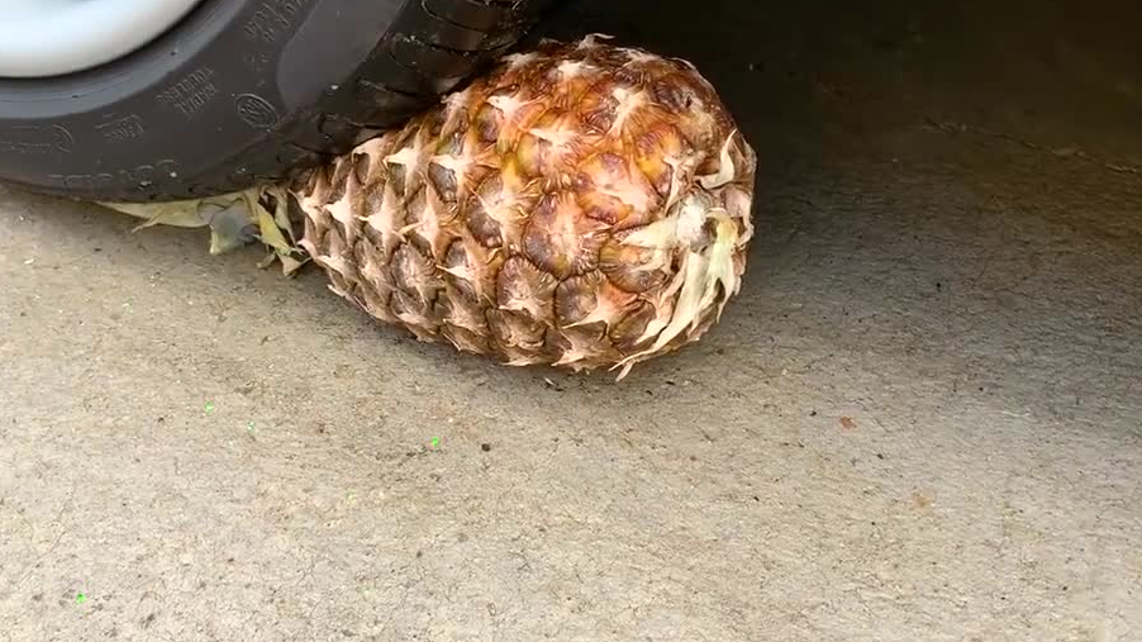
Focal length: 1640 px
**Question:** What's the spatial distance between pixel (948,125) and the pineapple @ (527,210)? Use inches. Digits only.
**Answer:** 10.7

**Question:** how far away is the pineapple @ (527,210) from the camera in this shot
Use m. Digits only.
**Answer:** 0.555

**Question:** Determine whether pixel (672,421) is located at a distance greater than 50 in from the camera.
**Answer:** no

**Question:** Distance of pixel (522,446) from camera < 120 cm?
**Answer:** yes

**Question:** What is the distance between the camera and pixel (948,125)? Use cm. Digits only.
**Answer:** 74.3

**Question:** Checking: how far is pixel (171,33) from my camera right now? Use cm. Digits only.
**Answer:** 57.5

